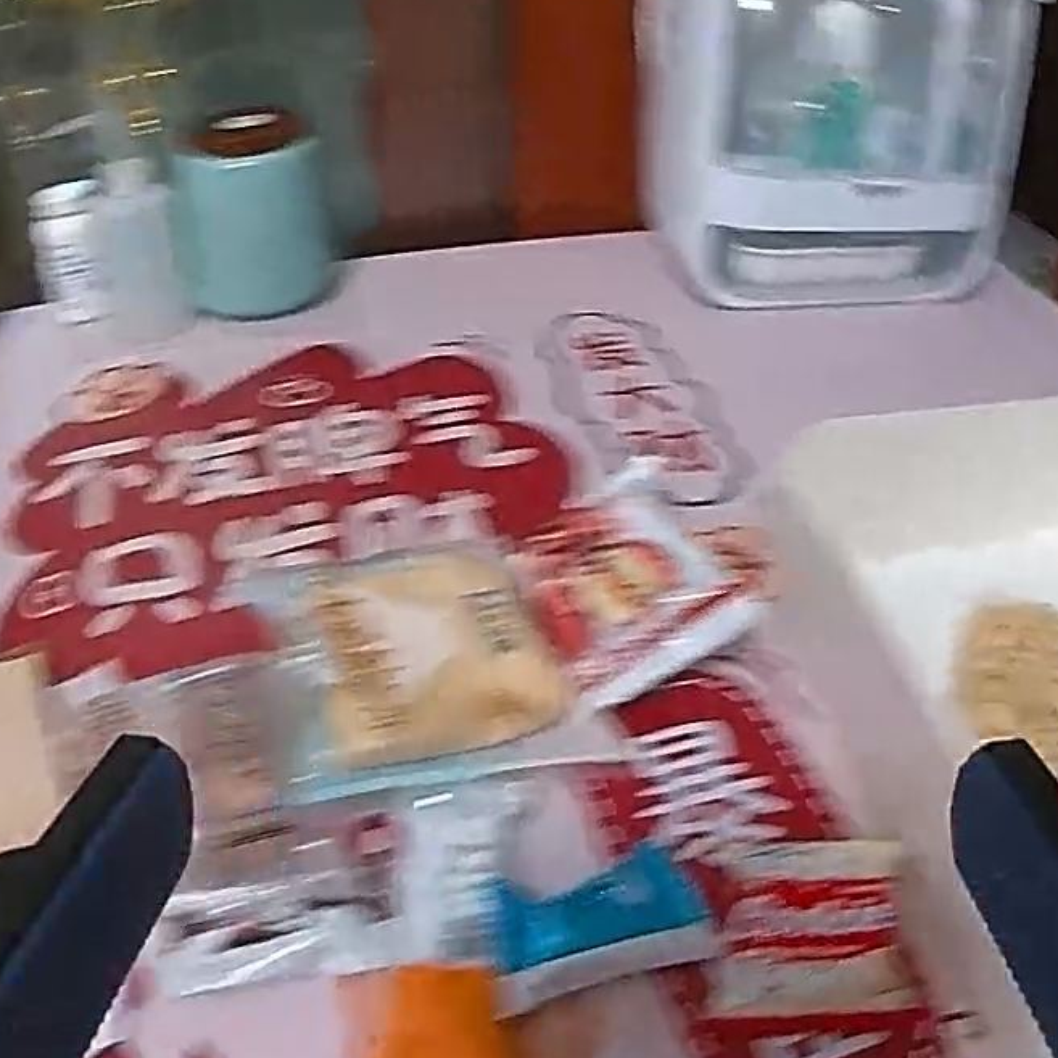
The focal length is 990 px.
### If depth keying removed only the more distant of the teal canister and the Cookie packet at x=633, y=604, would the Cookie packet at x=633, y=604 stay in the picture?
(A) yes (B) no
A

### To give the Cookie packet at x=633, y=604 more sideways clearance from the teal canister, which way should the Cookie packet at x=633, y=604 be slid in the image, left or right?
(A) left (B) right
B

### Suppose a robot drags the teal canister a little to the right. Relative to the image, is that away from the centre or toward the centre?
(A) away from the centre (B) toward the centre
B

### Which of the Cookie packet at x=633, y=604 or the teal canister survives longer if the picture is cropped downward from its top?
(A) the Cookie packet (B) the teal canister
A

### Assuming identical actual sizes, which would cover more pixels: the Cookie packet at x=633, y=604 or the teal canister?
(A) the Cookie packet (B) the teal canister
A

